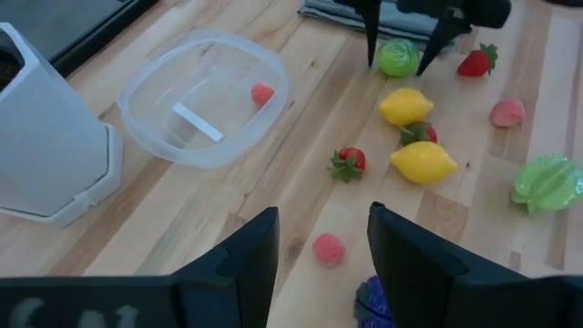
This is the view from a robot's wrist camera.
<question>If I poke the left side of the pink ball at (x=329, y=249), as seen in the image, does it move closer to the small pink round toy fruit at (x=506, y=114)?</question>
<answer>yes</answer>
<question>Quick one: tapping the strawberry at (x=478, y=64) to move it farther from the pink ball. right or left side, as seen in the image?</question>
<answer>left</answer>
<question>Relative to the strawberry at (x=478, y=64), is a rightward gripper move in the camera view a move toward or away from it?</question>
<answer>toward</answer>
<question>Reading the image line by line, starting at the top like a page of text, which of the small pink round toy fruit at (x=506, y=114) or the pink ball comes later?</question>
<answer>the pink ball</answer>
